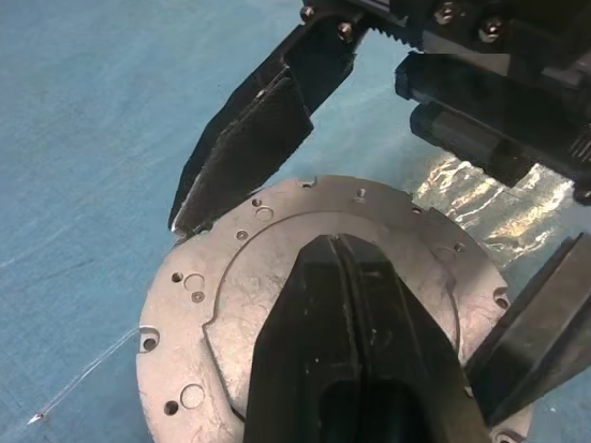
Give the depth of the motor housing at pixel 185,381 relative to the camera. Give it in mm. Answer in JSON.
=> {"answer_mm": 93}
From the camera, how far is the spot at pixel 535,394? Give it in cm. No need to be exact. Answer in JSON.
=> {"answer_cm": 8}
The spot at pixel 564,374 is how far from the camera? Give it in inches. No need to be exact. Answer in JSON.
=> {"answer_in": 3}
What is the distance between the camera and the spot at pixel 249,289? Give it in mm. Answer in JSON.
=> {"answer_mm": 104}
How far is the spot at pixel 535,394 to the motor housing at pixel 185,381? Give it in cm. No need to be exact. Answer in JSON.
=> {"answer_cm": 7}
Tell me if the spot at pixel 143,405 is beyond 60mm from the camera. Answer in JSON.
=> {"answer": true}
